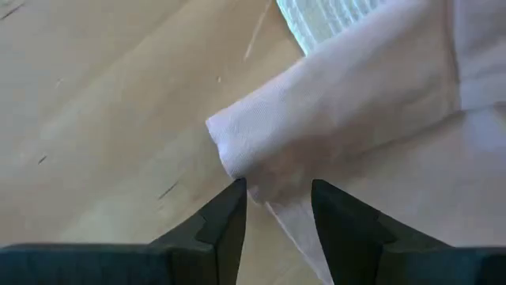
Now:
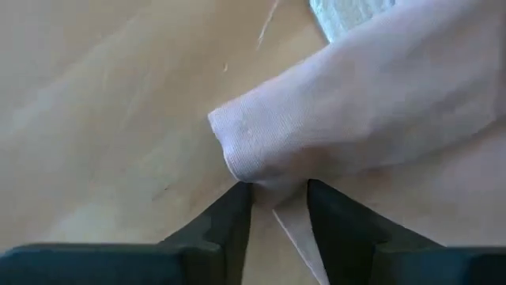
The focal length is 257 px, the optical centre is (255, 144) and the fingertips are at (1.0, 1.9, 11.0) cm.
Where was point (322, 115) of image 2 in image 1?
[300, 115]
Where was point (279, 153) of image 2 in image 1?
[266, 150]
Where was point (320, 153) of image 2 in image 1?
[304, 145]
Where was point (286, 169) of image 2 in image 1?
[275, 163]
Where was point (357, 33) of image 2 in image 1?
[326, 46]
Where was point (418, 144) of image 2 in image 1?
[389, 131]
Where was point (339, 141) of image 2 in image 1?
[317, 134]
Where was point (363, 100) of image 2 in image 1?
[334, 101]
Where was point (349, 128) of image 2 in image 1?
[323, 124]
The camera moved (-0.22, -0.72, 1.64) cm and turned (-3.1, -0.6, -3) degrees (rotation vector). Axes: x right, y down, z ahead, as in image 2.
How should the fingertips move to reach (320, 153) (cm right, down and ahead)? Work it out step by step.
Match in image 1: (304, 145)
Lens distortion: small
Without the rotation = (304, 145) rotated by (3.1, 0.6, 3) degrees = (307, 134)
Parallax in y = 134 - 153 = -19 px
Pixels from centre = 134 - 144 = -10 px
Depth = (focal length × move down - pixels from centre × move ahead) / parallax = (257 × (-0.72) - (-10) × 1.64) / (-19) = (-185.04 - (-16.4)) / (-19) = -168.64 / (-19) = 8.9 cm
Right of the camera = (x - centre x) × depth / focal length = (320 - 255) × 8.9 / 257 = 2.3 cm
Down from the camera = (y - centre y) × depth / focal length = (153 - 144) × 8.9 / 257 = 0.3 cm
From the fingertips = (right, down, depth) - fingertips = (2.3, 0.3, 8.9) - (1.0, 1.9, 11.0) = (1.3, -1.6, -2.1) cm
Between the fingers? no
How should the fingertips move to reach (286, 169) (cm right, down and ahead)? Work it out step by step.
Match in image 1: (275, 163)
Lens distortion: small
Without the rotation = (275, 163) rotated by (3.1, 0.6, 3) degrees = (277, 150)
Parallax in y = 150 - 169 = -19 px
Pixels from centre = 150 - 144 = 6 px
Depth = (focal length × move down - pixels from centre × move ahead) / parallax = (257 × (-0.72) - 6 × 1.64) / (-19) = (-185.04 - 9.84) / (-19) = -194.88 / (-19) = 10.3 cm
Right of the camera = (x - centre x) × depth / focal length = (286 - 255) × 10.3 / 257 = 1.2 cm
Down from the camera = (y - centre y) × depth / focal length = (169 - 144) × 10.3 / 257 = 1.0 cm
From the fingertips = (right, down, depth) - fingertips = (1.2, 1.0, 10.3) - (1.0, 1.9, 11.0) = (0.2, -0.9, -0.7) cm
Between the fingers? maybe
